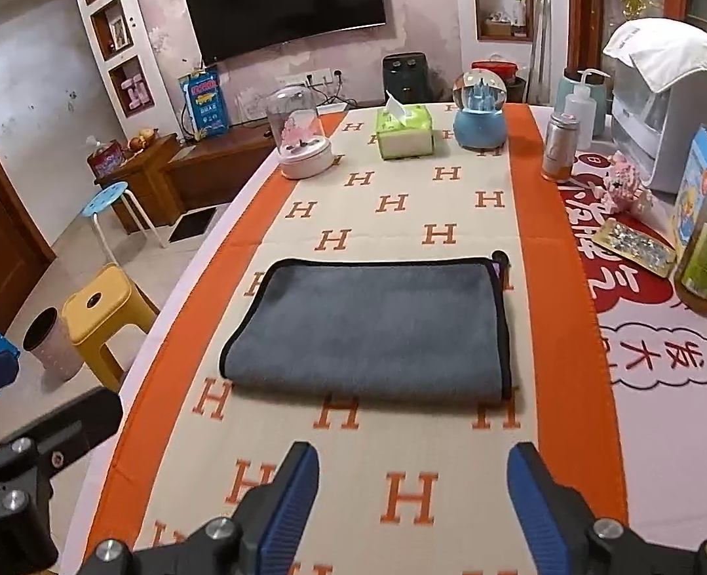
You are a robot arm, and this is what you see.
Of the surface at x=310, y=345 and the surface at x=267, y=87, which sits deeper in the scene? Answer in JSON.
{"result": "surface at x=267, y=87"}

For the surface at x=309, y=430 and the surface at x=242, y=215, which is farther from the camera? Answer in JSON.
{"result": "surface at x=242, y=215"}

camera to the surface at x=126, y=532 distance pls
(in cm) A rough figure will do. Answer in JSON.
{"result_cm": 31}

Estimate the distance that separates the surface at x=298, y=130 and the surface at x=242, y=215. (in cm) A rough figure will do. Answer in JSON.
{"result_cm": 19}

How far does the surface at x=568, y=242 lie from the point of view of this shot in cm? A rough figure will do. Answer in JSON.
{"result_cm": 47}

Would you say the surface at x=298, y=130 lies more than 40 centimetres from where the camera is? Answer in JSON.
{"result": true}

how far between the surface at x=568, y=242 and the surface at x=310, y=345
(in cm) A rough figure will do. Answer in JSON.
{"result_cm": 35}

